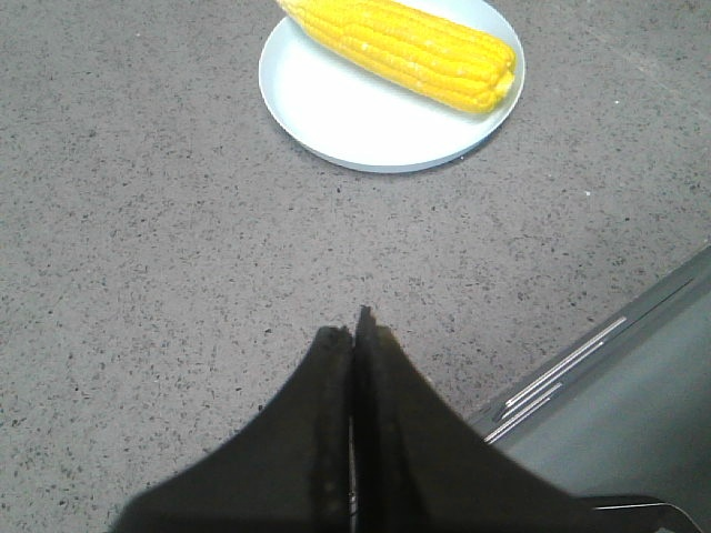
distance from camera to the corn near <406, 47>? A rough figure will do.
Approx. 35 centimeters
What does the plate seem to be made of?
It looks like smooth plastic or glazed ceramic.
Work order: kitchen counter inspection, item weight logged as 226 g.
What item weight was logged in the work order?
The logged item weight was 226 g.
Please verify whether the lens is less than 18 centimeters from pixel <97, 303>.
No
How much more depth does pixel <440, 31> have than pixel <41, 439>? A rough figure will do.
Approx. 7 centimeters
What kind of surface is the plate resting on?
It rests on a grey, speckled countertop or tabletop.
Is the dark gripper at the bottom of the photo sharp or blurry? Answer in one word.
Blurry
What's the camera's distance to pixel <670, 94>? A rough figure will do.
Approx. 38 centimeters
